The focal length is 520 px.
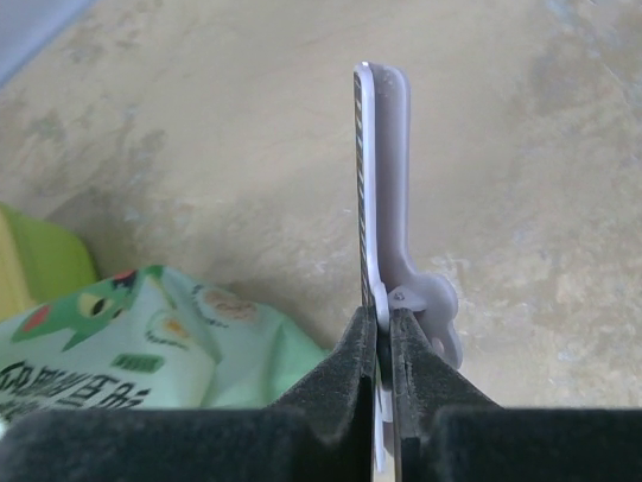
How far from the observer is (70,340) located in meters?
0.36

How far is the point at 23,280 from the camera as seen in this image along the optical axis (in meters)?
0.47

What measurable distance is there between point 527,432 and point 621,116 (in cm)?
29.8

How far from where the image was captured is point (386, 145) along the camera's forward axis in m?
0.14

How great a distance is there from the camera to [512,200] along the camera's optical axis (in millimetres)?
306

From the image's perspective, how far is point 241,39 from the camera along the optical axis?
45.5 centimetres

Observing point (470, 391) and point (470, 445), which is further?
point (470, 391)

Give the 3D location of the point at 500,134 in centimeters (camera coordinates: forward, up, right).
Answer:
(31.3, 6.6, 11.2)

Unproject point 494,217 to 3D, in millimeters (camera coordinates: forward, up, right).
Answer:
(312, 15, 108)

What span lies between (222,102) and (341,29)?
128mm

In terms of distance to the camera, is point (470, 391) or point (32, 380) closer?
point (470, 391)

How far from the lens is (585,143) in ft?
0.93

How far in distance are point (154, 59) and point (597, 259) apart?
439 mm

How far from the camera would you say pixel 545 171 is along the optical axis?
0.968 ft

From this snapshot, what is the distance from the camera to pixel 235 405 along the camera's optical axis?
316 mm

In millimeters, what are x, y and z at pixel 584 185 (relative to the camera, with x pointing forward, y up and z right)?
(281, 32, 152)

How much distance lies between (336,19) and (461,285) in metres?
0.22

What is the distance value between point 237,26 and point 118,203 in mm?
212

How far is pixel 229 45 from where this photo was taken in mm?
463

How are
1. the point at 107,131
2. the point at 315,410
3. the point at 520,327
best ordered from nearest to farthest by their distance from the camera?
1. the point at 315,410
2. the point at 520,327
3. the point at 107,131

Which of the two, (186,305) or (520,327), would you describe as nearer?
(520,327)

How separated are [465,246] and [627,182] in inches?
3.98

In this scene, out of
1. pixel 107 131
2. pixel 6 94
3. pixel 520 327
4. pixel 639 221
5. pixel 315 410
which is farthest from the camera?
pixel 6 94
